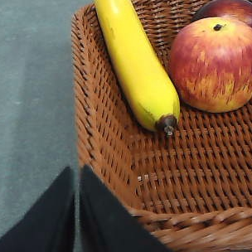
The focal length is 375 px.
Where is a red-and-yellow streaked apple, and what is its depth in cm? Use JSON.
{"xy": [214, 63], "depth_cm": 27.7}
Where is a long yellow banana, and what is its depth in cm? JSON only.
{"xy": [133, 53], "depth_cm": 31.9}
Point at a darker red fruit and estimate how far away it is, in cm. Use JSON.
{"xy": [230, 11], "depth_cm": 32.7}
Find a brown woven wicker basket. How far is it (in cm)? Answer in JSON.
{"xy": [204, 227], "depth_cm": 17.0}
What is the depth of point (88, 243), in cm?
10.1
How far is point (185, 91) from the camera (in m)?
0.301
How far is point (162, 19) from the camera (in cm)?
40.4
